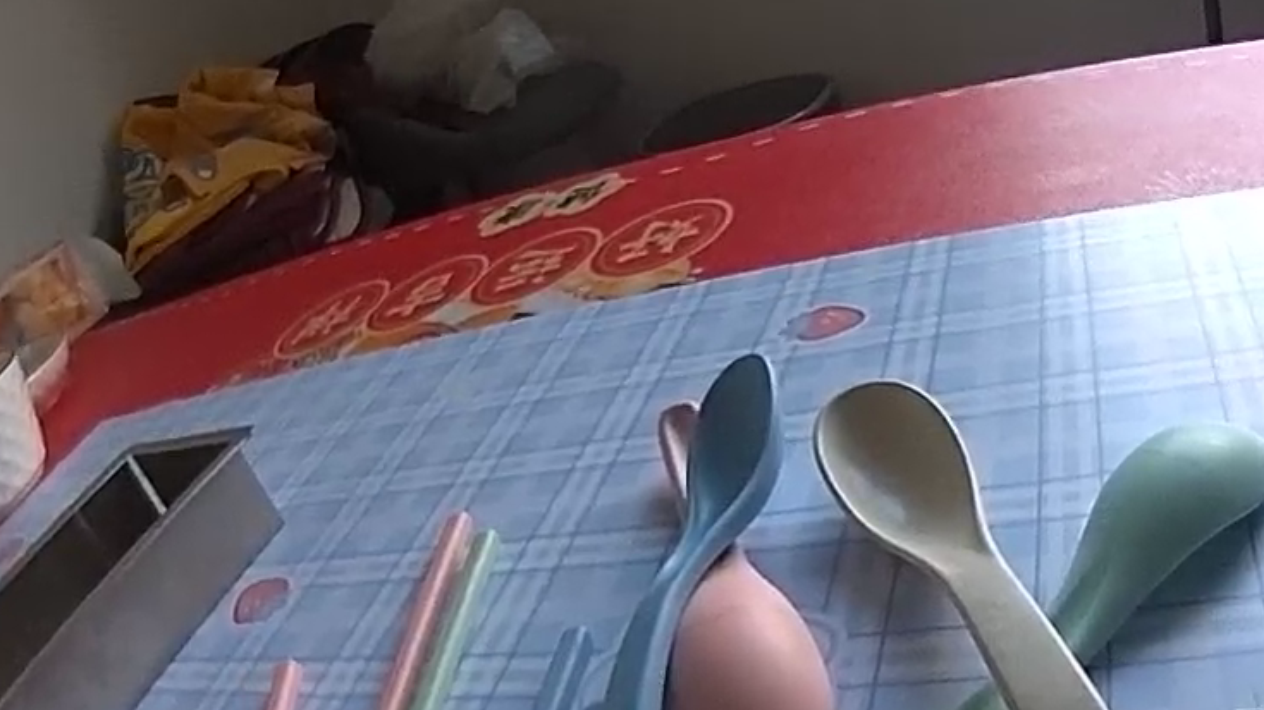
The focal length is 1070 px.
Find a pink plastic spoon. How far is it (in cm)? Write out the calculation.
Position in the image: (754, 693)
Opposite edges: (668, 680), (829, 680)
Size in the image = 829 - 668 = 161 px
Real size ≈ 3.4 cm
Distance = focal length · real size / size in the image = 1070 · 3.4 / 161 = 22.6 cm
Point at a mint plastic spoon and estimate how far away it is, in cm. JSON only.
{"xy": [1192, 483], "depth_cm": 22.3}
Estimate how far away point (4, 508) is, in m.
0.510
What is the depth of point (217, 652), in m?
0.317
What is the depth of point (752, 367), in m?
0.290
